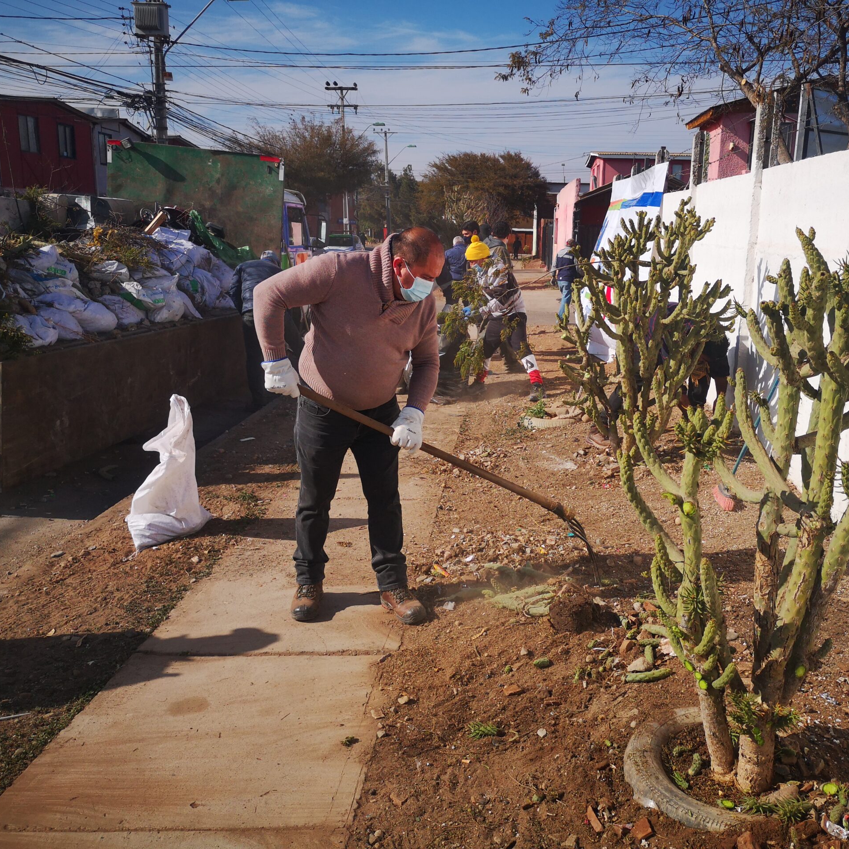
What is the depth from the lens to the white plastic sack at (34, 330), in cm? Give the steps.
Edges: (15, 325), (55, 326)
Real size parallel to the image plane ≈ 30.4 cm
Apparent size = √((55 − 15)² + (326 − 325)²) = 40 px
Focal length ≈ 760 px
Depth = focal length × real size ÷ apparent size = 760 × 30.4 ÷ 40 = 577.6 cm
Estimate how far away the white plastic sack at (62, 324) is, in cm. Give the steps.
Edges: (45, 306), (75, 339)
Real size parallel to the image plane ≈ 36.7 cm
Apparent size = √((75 − 45)² + (339 − 306)²) = 45 px
Depth = focal length × real size ÷ apparent size = 760 × 36.7 ÷ 45 = 619.8 cm
